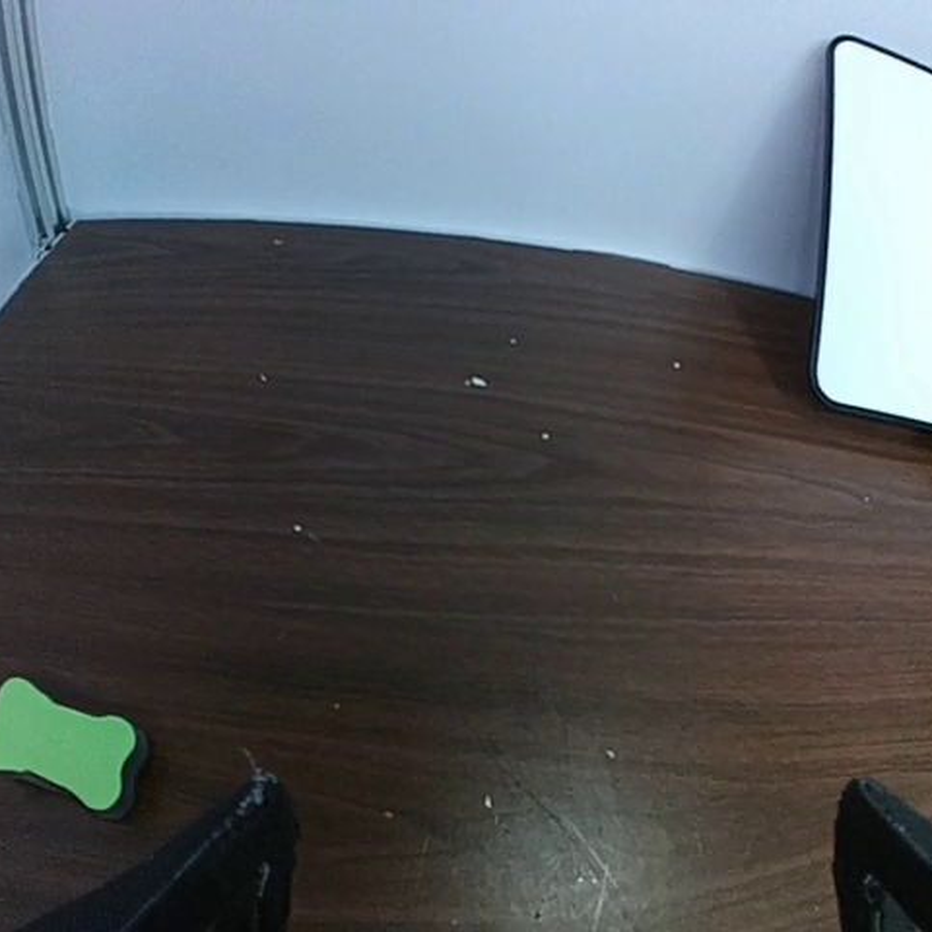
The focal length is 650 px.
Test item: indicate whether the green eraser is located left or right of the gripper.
left
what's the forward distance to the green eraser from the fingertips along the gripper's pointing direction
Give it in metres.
0.065
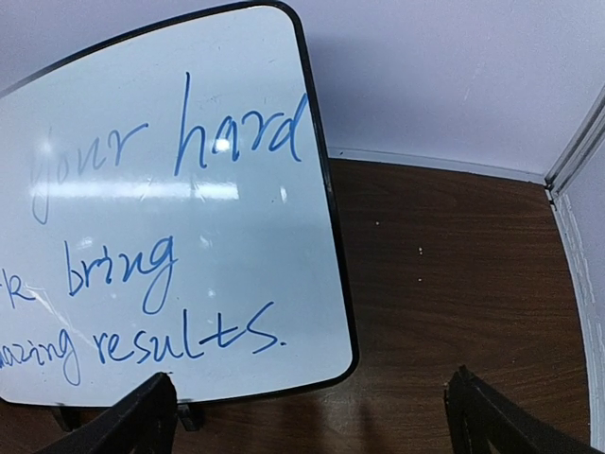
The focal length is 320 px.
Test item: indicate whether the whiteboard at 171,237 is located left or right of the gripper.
left
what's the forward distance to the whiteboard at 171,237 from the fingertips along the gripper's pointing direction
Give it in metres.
0.122
